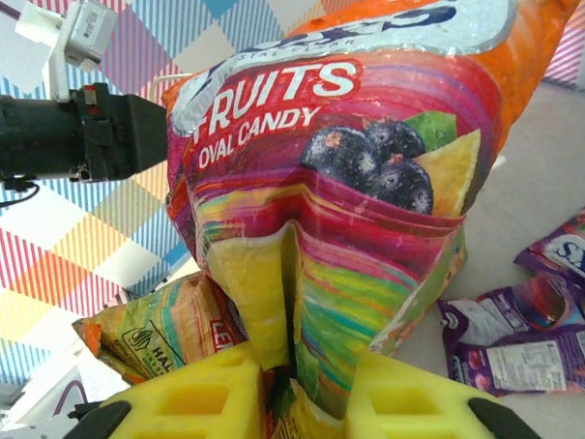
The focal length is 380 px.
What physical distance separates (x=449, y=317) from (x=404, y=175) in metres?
0.410

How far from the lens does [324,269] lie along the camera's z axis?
0.209ft

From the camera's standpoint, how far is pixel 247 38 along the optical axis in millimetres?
605

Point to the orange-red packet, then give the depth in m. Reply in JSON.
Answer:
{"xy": [355, 179], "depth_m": 0.061}

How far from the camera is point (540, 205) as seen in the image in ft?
1.538

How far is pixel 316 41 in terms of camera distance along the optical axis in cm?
8.4

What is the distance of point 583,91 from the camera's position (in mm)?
535

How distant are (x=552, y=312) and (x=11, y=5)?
26.34 inches

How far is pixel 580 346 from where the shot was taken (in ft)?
1.130

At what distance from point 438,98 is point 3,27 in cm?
55.4

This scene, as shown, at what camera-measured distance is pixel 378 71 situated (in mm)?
70

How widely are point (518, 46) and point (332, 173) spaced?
0.159ft

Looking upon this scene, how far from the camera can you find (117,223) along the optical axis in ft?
2.117

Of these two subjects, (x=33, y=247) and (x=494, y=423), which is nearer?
(x=494, y=423)

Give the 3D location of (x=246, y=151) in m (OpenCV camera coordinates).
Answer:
(-0.009, -0.013, 0.074)

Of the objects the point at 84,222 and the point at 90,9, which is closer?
the point at 90,9

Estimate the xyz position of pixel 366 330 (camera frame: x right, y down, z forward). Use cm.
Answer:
(1.3, 1.9, 6.4)

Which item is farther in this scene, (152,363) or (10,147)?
(10,147)
